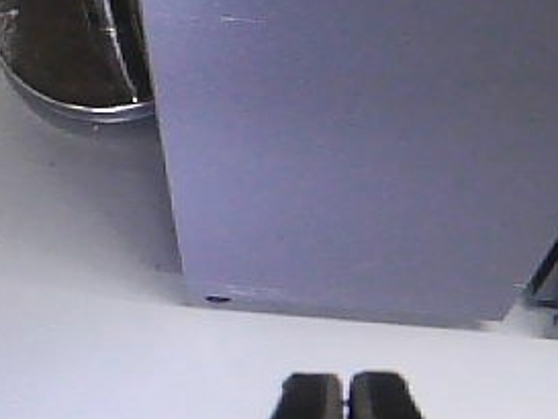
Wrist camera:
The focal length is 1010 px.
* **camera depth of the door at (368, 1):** 66 centimeters
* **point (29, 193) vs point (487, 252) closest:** point (487, 252)
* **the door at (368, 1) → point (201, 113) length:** 23 centimeters
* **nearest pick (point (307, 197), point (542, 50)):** point (542, 50)
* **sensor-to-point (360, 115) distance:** 80 centimeters
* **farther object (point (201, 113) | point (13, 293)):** point (13, 293)
